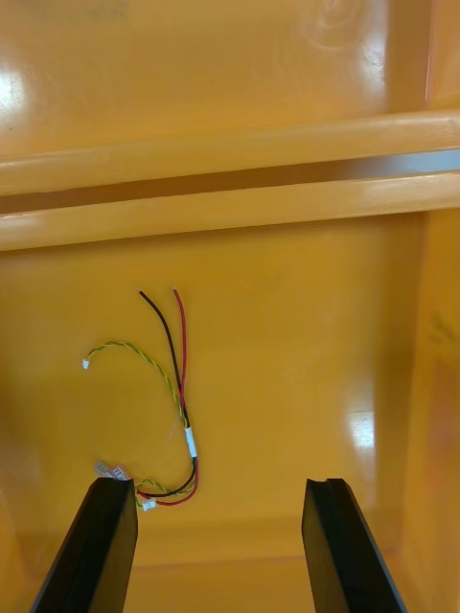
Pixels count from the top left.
Pixel x=254, y=299 is how far from the camera, in cm? Leave out the unit.
23.5
Check whether the distance from the camera to pixel x=421, y=62 exceeds 40 cm. Write 1 for yes and 0 for no.
0
For my depth test, please say which of pixel x=167, y=429 and pixel x=149, y=102 is the farther object.
pixel x=167, y=429
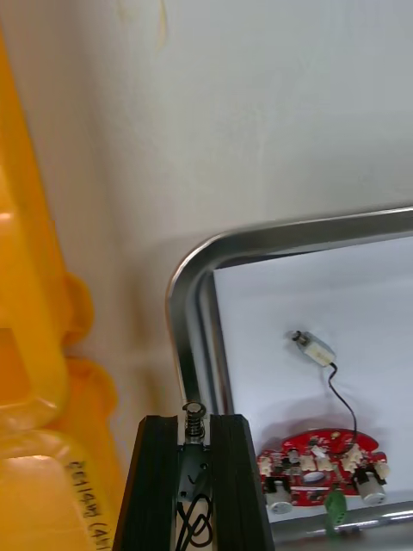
Pixel x=261, y=380 is how far from the camera, in cm? Leave out the unit.
21.5
Check whether the distance from the camera to pixel x=112, y=282 exceeds 40 cm. Write 1 for yes and 0 for no.
0
For my depth test, please say which of pixel x=98, y=364 and pixel x=300, y=95 is the farther object.
pixel x=98, y=364
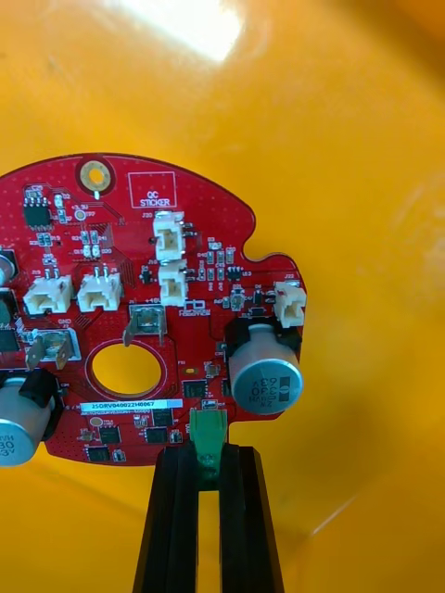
Pixel x=98, y=553 is how far from the camera, in cm? Leave out the unit.
20.6
Check whether the distance from the camera to pixel x=154, y=133 exceeds 20 cm. Write 1 for yes and 0 for no.
0
For my depth test, please say which of pixel x=395, y=191 and pixel x=303, y=498 is the farther object.
pixel x=303, y=498
